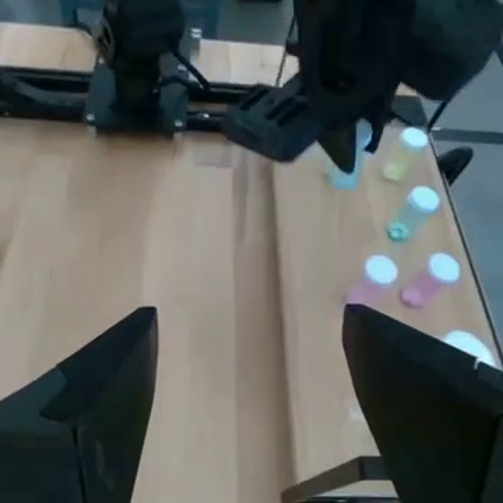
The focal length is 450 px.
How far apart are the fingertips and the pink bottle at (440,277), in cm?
It measures 31.8 cm.

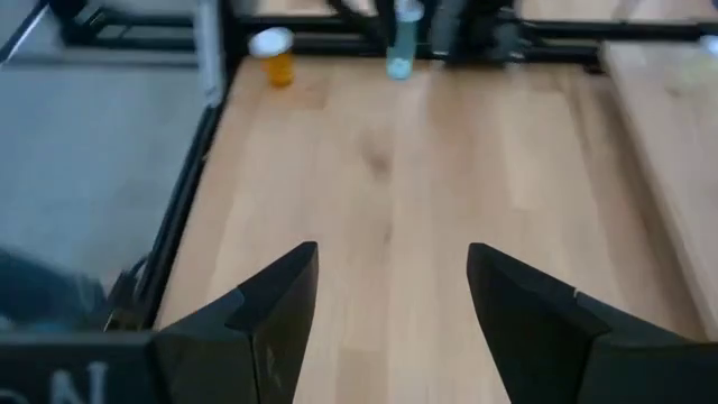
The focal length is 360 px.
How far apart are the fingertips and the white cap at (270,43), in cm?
It measures 44.3 cm.

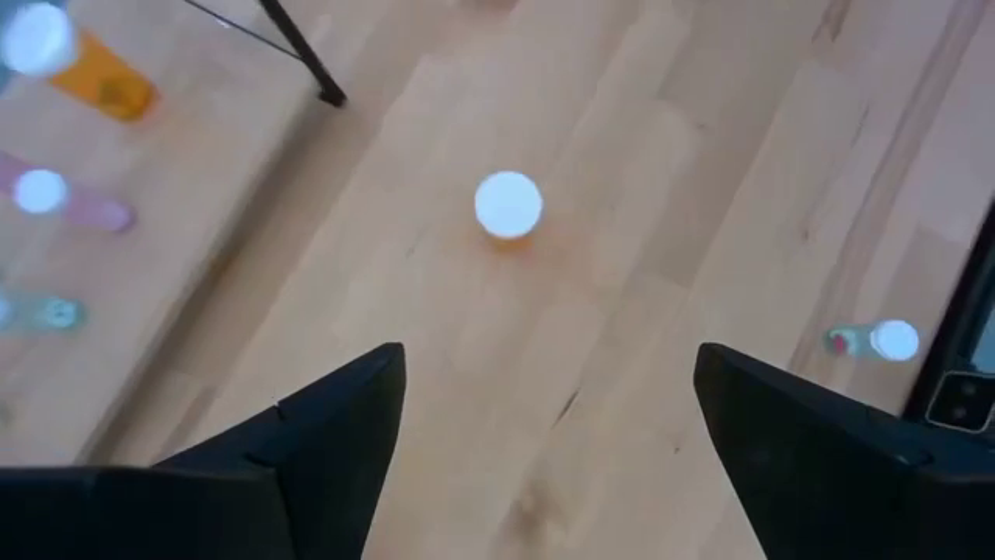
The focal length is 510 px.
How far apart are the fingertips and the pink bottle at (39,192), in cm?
It measures 34.2 cm.

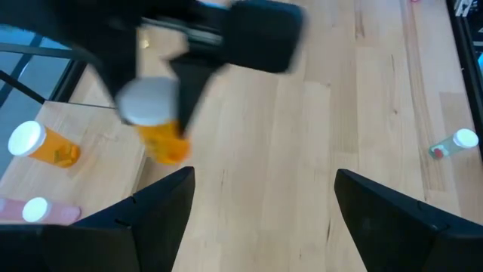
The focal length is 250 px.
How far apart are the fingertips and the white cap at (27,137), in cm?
It measures 33.4 cm.

